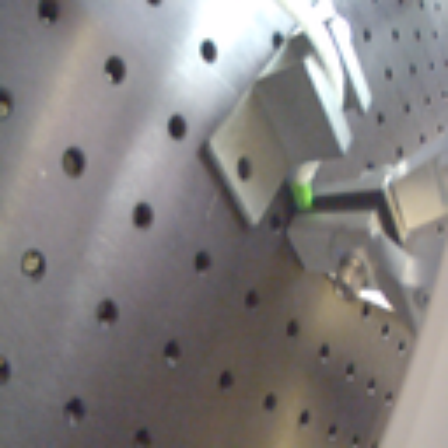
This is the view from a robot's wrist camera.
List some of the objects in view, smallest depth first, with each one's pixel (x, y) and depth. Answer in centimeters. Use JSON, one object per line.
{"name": "metal angle bracket", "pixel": [292, 117], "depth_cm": 12.8}
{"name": "green plastic part", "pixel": [302, 194], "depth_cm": 14.2}

